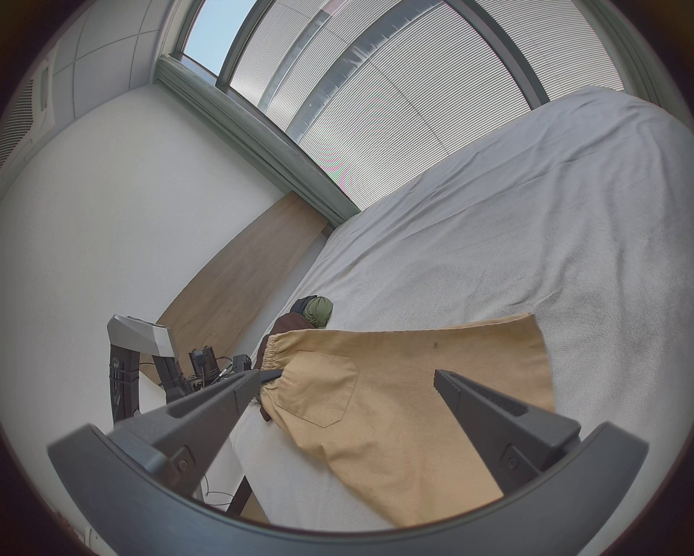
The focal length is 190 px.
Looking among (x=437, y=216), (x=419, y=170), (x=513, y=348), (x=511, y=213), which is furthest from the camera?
(x=419, y=170)

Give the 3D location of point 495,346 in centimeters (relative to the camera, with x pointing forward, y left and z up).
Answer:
(17.5, -17.4, -8.0)

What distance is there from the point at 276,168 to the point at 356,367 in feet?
4.712

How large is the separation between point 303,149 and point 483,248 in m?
1.434

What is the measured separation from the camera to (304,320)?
0.606 meters

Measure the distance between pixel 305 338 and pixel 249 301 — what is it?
0.757 meters

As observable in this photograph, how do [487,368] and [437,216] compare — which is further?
[437,216]

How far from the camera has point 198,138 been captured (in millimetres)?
1010

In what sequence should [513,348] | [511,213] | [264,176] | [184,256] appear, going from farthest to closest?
[264,176] → [184,256] → [511,213] → [513,348]

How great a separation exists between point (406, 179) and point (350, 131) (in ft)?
1.589

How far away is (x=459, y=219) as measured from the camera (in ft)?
1.331

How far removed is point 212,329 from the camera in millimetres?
802

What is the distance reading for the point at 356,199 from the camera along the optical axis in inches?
54.22

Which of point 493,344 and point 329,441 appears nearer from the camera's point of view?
point 493,344

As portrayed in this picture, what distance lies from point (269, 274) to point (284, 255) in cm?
17.0

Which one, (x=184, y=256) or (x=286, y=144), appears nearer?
(x=184, y=256)

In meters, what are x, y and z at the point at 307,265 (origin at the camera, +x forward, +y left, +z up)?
(1.280, 0.271, 0.083)

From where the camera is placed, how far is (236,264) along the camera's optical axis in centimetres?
97.9

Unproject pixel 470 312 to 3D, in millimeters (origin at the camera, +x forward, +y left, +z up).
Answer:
(245, -185, -51)

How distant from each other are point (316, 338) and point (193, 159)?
60.90 inches

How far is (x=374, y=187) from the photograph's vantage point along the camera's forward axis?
1258 millimetres

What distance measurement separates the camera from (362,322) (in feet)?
1.428

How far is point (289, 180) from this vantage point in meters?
1.278
